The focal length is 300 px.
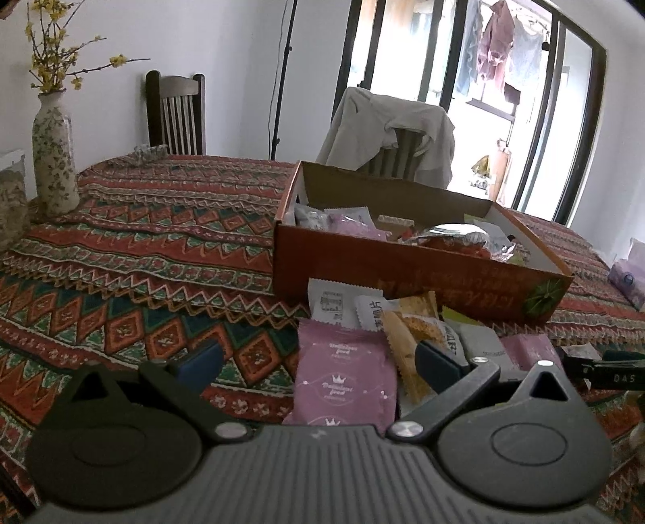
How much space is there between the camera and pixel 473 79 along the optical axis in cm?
199.8

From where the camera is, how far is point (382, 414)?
0.14m

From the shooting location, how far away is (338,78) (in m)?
1.65

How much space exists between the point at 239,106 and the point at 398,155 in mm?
1070

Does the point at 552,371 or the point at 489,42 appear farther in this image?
the point at 489,42

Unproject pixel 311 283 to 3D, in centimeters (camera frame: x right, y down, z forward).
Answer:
(-0.7, 1.2, 25.1)

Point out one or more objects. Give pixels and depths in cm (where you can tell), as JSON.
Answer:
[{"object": "pink packet", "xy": [343, 379]}, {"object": "orange cardboard box", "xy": [403, 277], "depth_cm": 25.0}, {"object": "cloth", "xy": [391, 129], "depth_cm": 111.1}, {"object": "flowered vase", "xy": [55, 157]}, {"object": "jar", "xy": [10, 201]}]

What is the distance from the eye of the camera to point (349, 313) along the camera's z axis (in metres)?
0.23

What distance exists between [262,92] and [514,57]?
8.342 feet

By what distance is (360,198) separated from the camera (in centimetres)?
44.4

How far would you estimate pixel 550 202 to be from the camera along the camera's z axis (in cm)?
221.5

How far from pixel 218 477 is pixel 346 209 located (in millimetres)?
371

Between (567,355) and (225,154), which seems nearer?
(567,355)

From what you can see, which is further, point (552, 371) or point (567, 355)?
point (567, 355)

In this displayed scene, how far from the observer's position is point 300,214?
330 millimetres

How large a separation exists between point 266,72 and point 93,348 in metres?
1.89

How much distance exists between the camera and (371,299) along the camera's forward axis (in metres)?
0.23

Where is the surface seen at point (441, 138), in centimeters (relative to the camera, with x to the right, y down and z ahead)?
(49.6, -53.4, 108.3)
